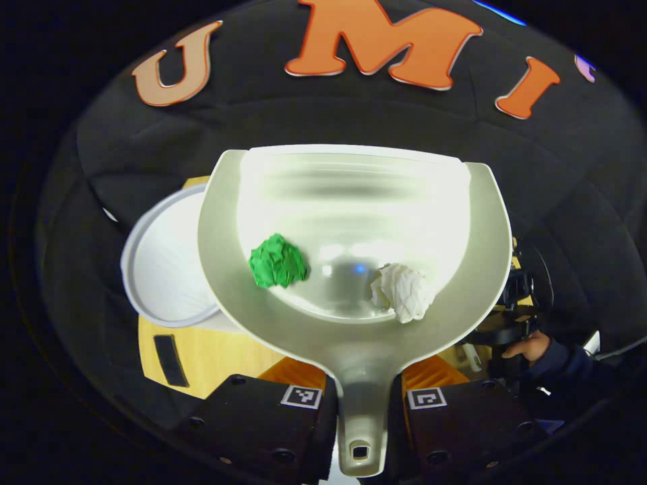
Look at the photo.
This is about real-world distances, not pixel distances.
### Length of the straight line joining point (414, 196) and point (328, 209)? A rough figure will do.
Around 3 inches

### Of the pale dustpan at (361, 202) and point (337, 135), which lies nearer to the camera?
The pale dustpan at (361, 202)

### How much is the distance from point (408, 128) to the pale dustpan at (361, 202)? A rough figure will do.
Around 15 inches

